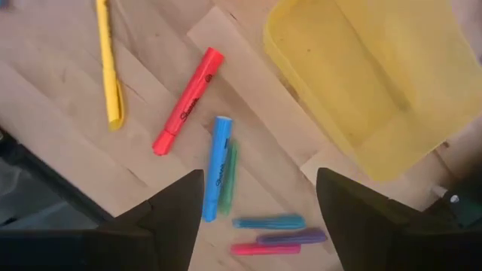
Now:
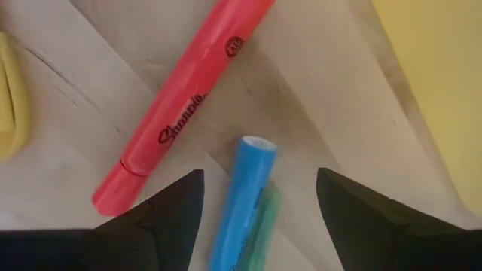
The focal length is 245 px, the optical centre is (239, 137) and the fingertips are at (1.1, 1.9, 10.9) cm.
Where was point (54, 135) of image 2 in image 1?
[132, 120]
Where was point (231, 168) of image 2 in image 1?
[212, 131]
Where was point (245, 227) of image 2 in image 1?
[220, 158]
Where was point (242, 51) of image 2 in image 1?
[214, 79]
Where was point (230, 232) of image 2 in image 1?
[214, 161]
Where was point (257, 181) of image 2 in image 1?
[224, 134]
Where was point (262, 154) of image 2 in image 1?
[225, 121]
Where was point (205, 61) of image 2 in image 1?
[198, 84]
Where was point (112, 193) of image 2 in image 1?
[162, 142]
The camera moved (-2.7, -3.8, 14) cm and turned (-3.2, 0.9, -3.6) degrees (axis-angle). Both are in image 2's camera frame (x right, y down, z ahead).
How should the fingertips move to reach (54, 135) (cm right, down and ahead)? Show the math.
Match in image 1: (132, 120)
Lens distortion: small
Without the rotation = (132, 120) rotated by (3.2, -0.9, 3.6) degrees = (128, 99)
Disparity in x = 128 - 54 = 74 px
Pixels from centre = 128 - 239 = -111 px
Depth = (focal length * move right - pixels from centre * move ahead) / disparity = (245 * (-2.7) - (-111) * 14) / 74 = (-661.5 - (-1554)) / 74 = 892.5 / 74 = 12.1 cm
Right of the camera = (x - centre x) * depth / focal length = (54 - 239) * 12.1 / 245 = -9.1 cm
Down from the camera = (y - centre y) * depth / focal length = (135 - 137) * 12.1 / 245 = -0.1 cm
From the fingertips = (right, down, depth) - fingertips = (-9.1, -0.1, 12.1) - (1.1, 1.9, 10.9) = (-10.2, -2.0, 1.2) cm
Would the fingertips close on that exact spot? no
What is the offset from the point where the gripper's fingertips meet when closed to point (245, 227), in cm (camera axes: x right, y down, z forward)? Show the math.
Match in image 1: (220, 158)
Lens distortion: small
Without the rotation = (220, 158) rotated by (3.2, -0.9, 3.6) degrees = (215, 143)
Disparity in y = 143 - 227 = -84 px
Pixels from centre = 143 - 137 = 6 px
Depth = (focal length * move down - pixels from centre * move ahead) / disparity = (245 * (-3.8) - 6 * 14) / (-84) = (-931 - 84) / (-84) = -1015 / (-84) = 12.1 cm
Right of the camera = (x - centre x) * depth / focal length = (245 - 239) * 12.1 / 245 = 0.3 cm
Down from the camera = (y - centre y) * depth / focal length = (227 - 137) * 12.1 / 245 = 4.4 cm
From the fingertips = (right, down, depth) - fingertips = (0.3, 4.4, 12.1) - (1.1, 1.9, 10.9) = (-0.8, 2.5, 1.2) cm
Would the fingertips close on that exact spot? no
